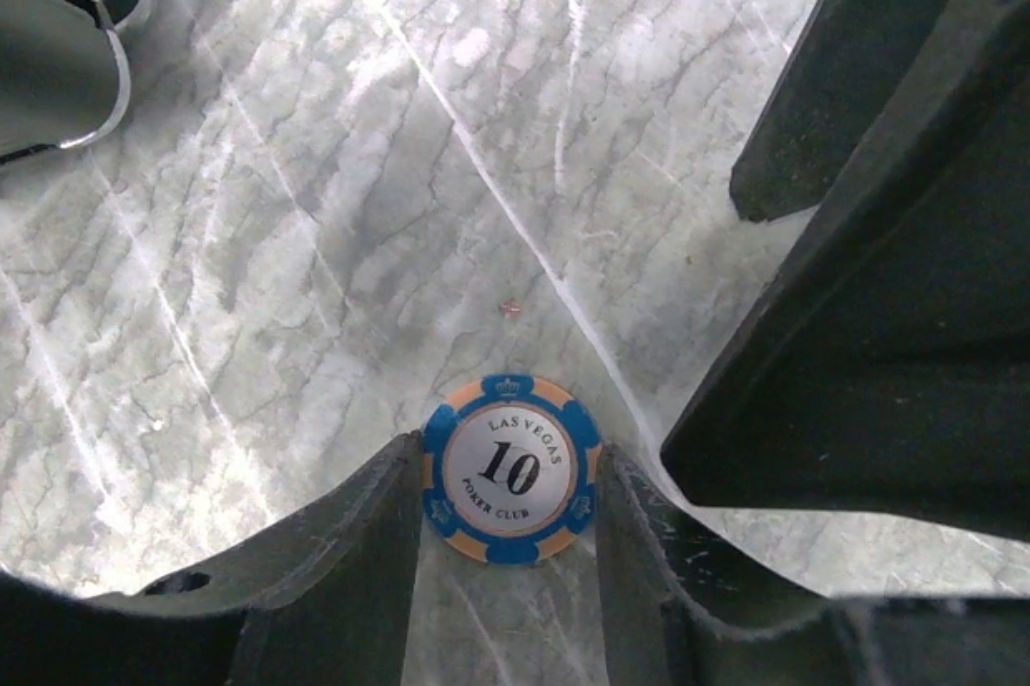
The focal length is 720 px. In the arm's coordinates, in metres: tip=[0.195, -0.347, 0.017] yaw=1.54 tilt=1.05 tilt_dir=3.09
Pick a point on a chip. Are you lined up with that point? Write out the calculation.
Chip: pixel (510, 441)
Where the gripper would land if lowered straight down: (512, 456)
Gap right in the picture ≈ -0.001 m
Gap up in the picture ≈ 0.003 m
Picture right, in the arm's axes = (cos(yaw), sin(yaw)) = (cos(1.54), sin(1.54)) = (0.031, 1.000)
Picture up, in the arm's axes = (-sin(yaw), cos(yaw)) = (-1.000, 0.031)
Move = gap right · picture right + gap up · picture up = -0.001 · (0.031, 1.000) + 0.003 · (-1.000, 0.031) = (-0.003, -0.001) m
Target = tip + move = (0.195, -0.347) + (-0.003, -0.001) = (0.192, -0.348) m
Length of the move = √((-0.003)² + (-0.001)²) = 0.003 m
Lined up (within 0.02 m)? 0.003 < 0.02, so yes
